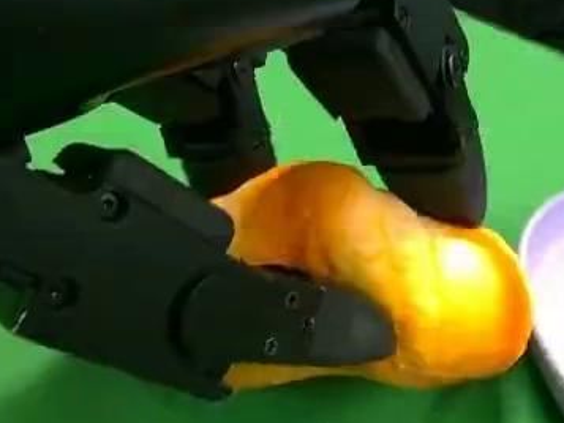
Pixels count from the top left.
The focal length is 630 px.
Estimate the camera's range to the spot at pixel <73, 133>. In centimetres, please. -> 28.4 cm
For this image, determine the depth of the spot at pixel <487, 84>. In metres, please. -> 0.416 m
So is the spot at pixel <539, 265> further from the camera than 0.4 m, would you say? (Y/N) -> N
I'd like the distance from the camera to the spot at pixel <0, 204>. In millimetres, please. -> 79 mm
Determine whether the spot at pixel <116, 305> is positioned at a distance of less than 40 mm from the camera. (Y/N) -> N
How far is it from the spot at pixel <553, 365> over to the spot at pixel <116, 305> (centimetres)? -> 12.7 cm
